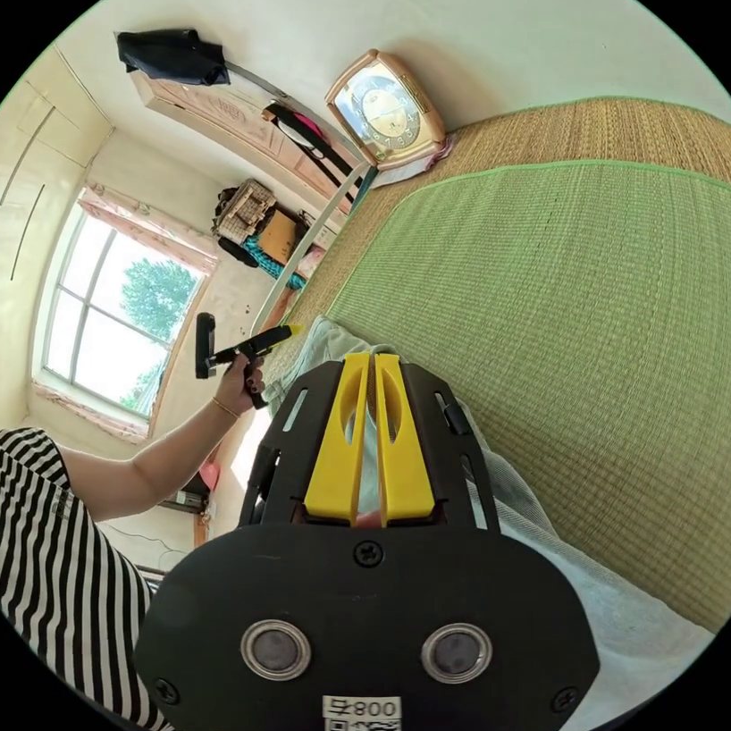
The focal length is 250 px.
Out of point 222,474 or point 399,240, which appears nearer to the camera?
point 399,240

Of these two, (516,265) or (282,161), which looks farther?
(282,161)

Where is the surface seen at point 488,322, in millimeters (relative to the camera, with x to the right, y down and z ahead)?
(142, -50, 267)

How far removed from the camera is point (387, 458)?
0.072m

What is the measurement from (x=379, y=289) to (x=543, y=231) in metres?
0.299

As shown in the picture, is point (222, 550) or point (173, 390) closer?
point (222, 550)

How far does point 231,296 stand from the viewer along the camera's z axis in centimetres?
231.9

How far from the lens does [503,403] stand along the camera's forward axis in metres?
0.223

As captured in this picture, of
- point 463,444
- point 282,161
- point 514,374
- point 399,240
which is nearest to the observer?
point 463,444

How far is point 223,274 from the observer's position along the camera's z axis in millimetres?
2195

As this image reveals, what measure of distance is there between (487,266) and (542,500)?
0.277 m

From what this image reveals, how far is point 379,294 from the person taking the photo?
0.456 metres

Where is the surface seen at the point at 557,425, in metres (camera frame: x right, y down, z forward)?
(0.166, 0.053, 0.176)

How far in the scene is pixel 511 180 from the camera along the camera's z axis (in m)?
0.296

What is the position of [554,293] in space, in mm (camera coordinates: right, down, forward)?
(198, -75, 212)

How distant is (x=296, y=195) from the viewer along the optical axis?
1492 millimetres

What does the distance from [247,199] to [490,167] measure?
1809 mm

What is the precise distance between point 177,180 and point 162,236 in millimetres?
561

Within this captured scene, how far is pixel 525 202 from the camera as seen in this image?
27.1cm

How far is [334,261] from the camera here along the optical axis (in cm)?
68.8

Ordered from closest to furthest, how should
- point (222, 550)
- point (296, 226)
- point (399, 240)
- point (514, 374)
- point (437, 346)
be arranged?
1. point (222, 550)
2. point (514, 374)
3. point (437, 346)
4. point (399, 240)
5. point (296, 226)

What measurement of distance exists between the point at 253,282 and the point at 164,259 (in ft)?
3.334

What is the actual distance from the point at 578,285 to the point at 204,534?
3.714 metres
